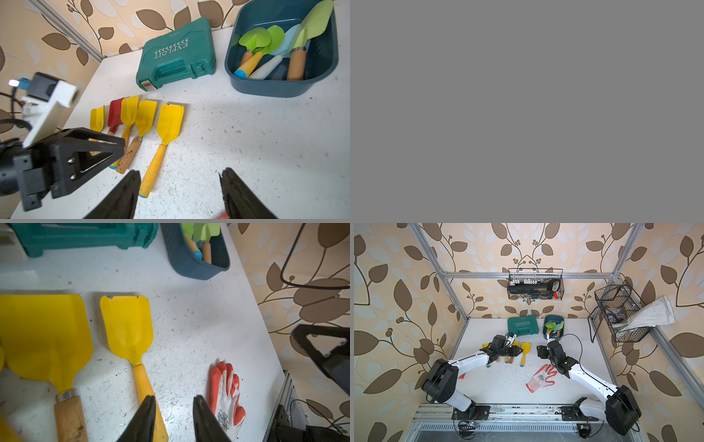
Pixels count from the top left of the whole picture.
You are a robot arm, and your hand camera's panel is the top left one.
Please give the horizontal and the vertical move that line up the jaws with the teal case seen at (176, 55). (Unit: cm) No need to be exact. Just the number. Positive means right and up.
-1, +6
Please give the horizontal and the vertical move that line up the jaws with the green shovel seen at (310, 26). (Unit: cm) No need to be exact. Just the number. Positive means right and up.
+25, +11
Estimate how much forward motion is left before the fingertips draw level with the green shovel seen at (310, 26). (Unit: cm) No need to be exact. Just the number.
21
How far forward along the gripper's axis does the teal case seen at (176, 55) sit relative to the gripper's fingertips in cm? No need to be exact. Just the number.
31
